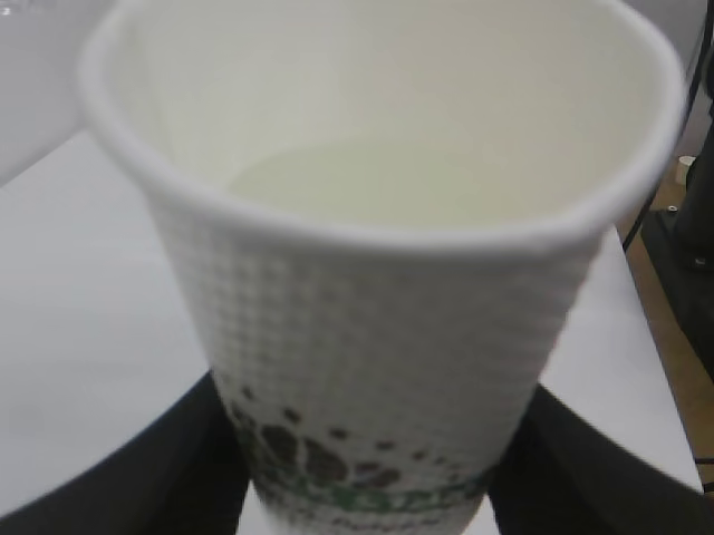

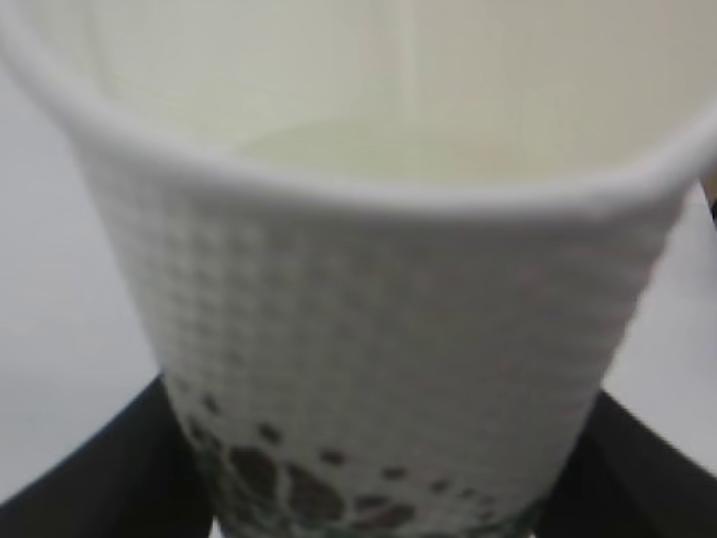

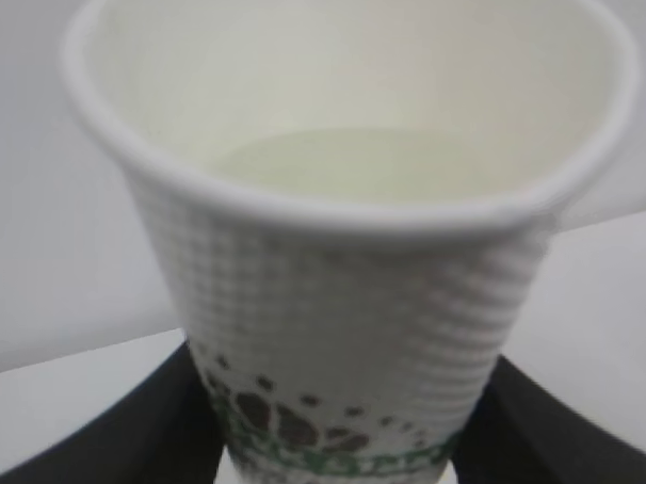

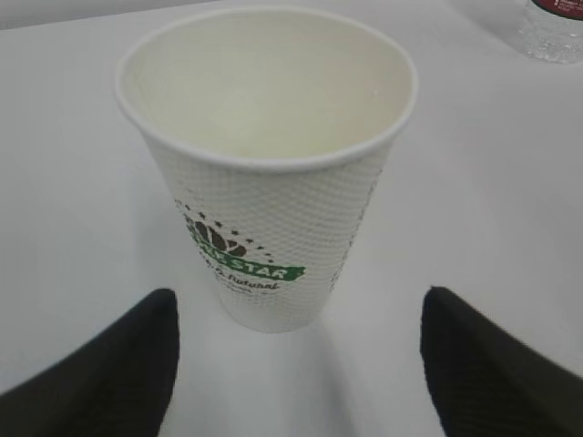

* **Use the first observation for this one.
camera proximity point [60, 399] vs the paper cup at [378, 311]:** the paper cup at [378, 311]
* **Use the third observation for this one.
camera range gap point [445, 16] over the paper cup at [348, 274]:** 5 cm
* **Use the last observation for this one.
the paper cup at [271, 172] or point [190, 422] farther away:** point [190, 422]
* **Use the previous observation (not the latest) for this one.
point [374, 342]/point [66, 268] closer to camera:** point [374, 342]
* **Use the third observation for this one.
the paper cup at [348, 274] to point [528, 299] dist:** 38 cm
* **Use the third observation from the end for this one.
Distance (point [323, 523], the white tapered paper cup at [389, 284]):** 4 cm
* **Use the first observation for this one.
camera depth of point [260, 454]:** 9 cm
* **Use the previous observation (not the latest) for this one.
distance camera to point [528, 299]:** 41 cm
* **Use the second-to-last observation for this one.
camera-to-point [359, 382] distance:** 7 cm
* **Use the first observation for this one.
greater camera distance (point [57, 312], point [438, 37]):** point [57, 312]
